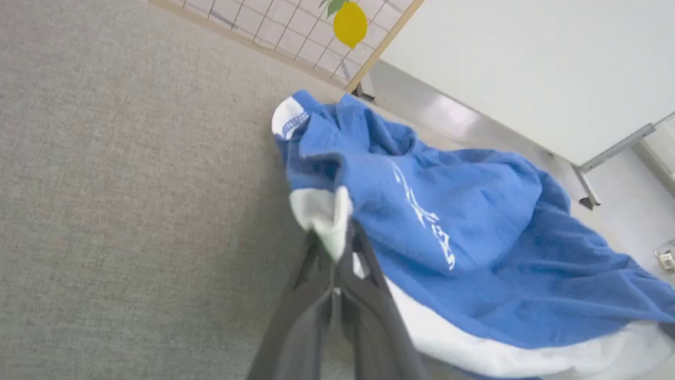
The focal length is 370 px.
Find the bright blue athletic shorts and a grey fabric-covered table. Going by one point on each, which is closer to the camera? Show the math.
Bright blue athletic shorts: at (485, 249), depth ≈ 21.7 cm
Grey fabric-covered table: at (26, 234), depth ≈ 14.4 cm
Depths: 14.4 < 21.7
Closer: grey fabric-covered table
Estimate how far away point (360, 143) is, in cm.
27.2
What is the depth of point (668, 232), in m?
2.047
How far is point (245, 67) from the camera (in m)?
0.282
